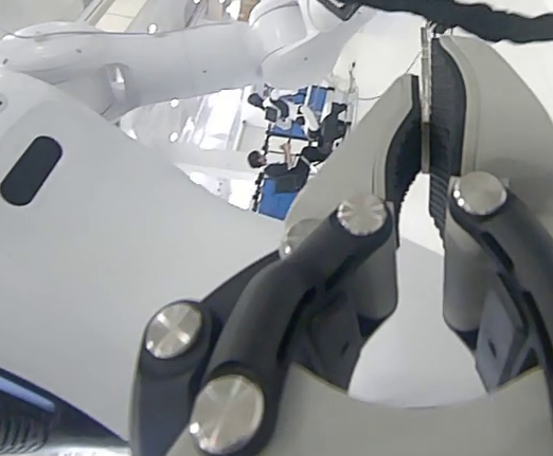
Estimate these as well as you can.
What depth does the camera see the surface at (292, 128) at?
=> Approx. 479.9 cm
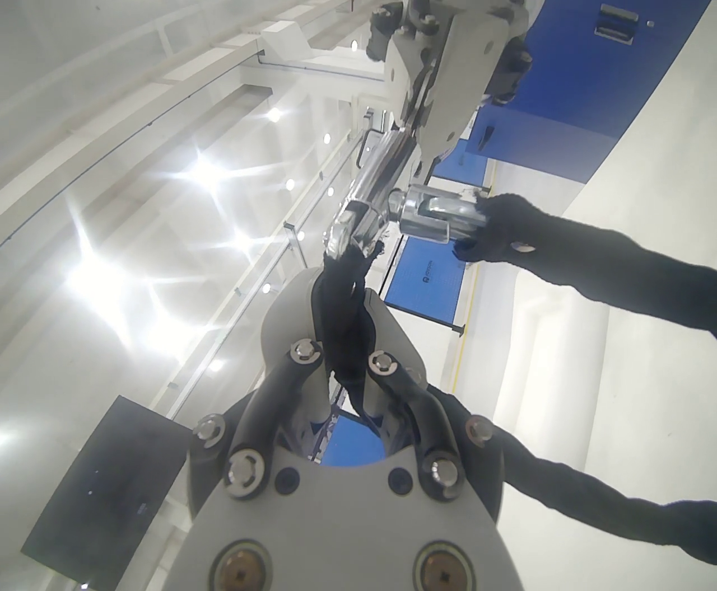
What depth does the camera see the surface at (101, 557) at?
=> Approx. 231.6 cm
